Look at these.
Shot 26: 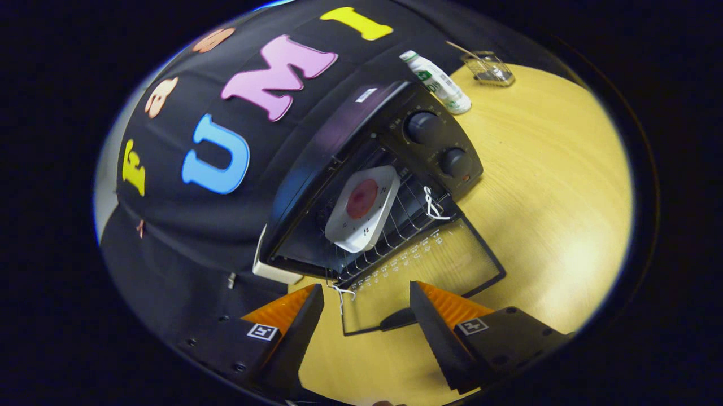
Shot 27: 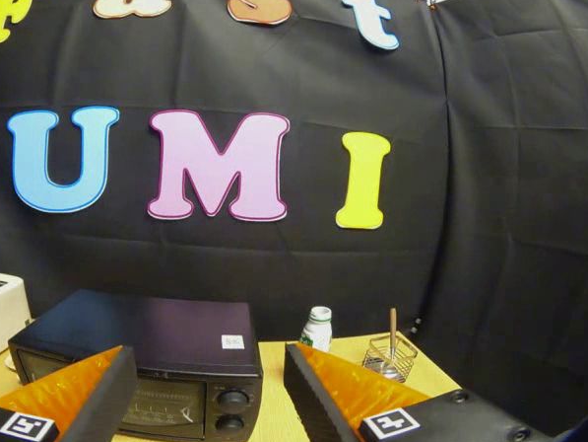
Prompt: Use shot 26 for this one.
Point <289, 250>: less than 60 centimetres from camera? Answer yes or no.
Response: Yes.

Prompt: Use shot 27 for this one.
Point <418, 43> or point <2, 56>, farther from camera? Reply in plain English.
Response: My answer is point <418, 43>.

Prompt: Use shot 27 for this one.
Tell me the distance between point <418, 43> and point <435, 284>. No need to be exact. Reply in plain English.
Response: Approximately 101 centimetres.

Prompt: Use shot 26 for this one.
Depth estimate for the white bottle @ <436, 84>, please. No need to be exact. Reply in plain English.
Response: Roughly 26 centimetres.

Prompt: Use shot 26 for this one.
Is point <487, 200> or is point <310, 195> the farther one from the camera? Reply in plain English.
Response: Point <487, 200>, I'd say.

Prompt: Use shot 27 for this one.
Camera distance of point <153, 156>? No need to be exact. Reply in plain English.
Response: It's about 74 centimetres away.

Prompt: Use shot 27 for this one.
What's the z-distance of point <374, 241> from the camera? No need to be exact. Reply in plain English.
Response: I'd estimate 97 centimetres.

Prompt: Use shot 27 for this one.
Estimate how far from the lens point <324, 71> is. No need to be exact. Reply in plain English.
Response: 88 centimetres, roughly.

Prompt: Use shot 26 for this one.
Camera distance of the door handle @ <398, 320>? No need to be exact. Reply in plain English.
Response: Depth: 23 centimetres.

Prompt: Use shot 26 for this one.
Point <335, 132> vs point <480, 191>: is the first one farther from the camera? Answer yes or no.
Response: No.

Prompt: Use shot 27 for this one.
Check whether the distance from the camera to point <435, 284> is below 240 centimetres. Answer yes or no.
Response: Yes.

